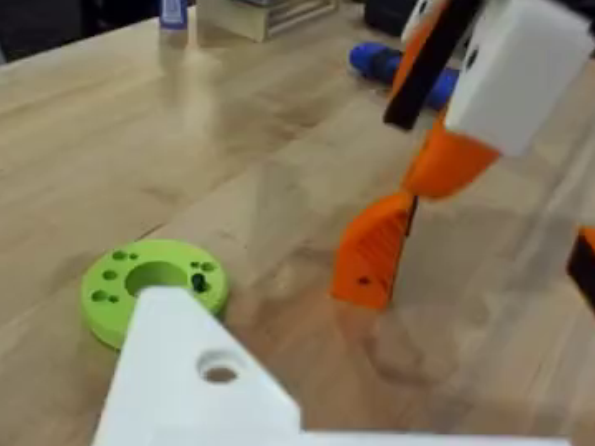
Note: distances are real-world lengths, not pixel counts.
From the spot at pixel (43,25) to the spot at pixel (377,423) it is 2.99 m.
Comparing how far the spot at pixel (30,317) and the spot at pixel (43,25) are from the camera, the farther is the spot at pixel (43,25).
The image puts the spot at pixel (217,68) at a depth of 0.69 m.
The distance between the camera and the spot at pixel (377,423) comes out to 0.34 m.
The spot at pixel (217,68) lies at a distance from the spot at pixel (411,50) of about 0.37 m.
